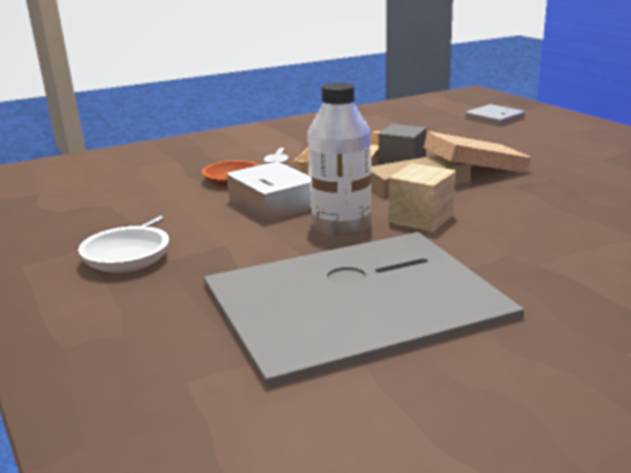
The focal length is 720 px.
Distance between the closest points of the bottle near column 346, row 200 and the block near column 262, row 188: 0.7 inches
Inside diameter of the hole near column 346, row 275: 1.3 inches
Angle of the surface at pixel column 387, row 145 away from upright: 0 degrees
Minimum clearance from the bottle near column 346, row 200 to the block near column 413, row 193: 0.7 inches
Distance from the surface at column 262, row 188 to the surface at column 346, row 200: 3.7 inches
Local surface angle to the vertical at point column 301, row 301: 90 degrees
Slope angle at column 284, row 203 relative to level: 90 degrees
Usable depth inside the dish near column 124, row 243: 0.6 inches
